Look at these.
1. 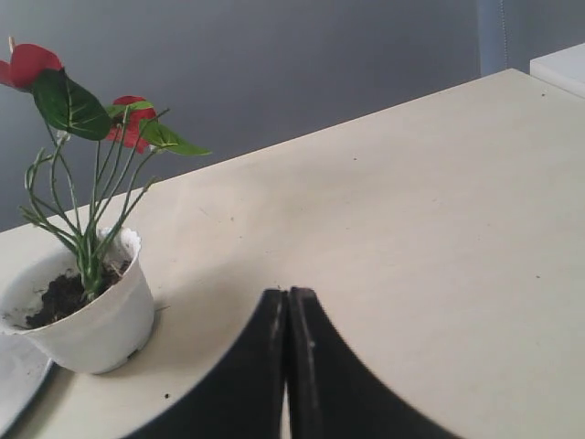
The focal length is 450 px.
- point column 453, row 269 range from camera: 37.0 cm
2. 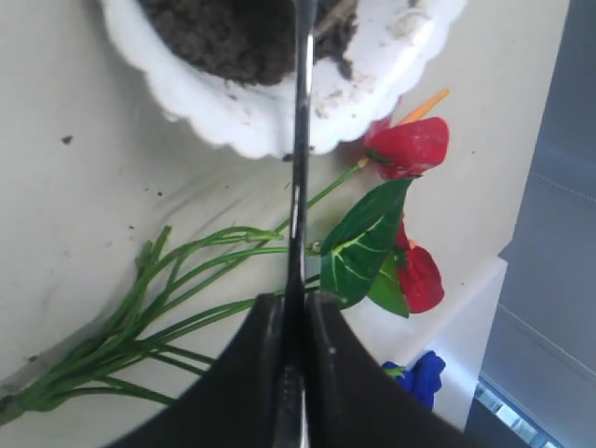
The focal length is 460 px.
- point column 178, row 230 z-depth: 22.9 cm
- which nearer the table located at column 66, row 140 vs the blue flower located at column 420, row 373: The table
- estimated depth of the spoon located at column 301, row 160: 11.0 cm
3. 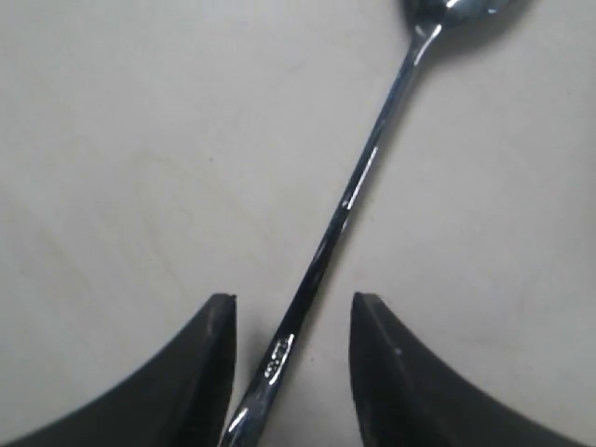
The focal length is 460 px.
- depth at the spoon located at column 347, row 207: 13.4 cm
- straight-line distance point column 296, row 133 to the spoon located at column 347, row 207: 2.6 cm
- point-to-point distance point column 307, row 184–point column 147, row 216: 5.2 cm
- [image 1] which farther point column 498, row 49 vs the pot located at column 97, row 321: Point column 498, row 49
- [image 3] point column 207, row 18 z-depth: 13.5 cm
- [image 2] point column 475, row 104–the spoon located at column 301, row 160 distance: 31.2 cm
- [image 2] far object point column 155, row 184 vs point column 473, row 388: Point column 473, row 388
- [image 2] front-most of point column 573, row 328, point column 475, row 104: Point column 475, row 104
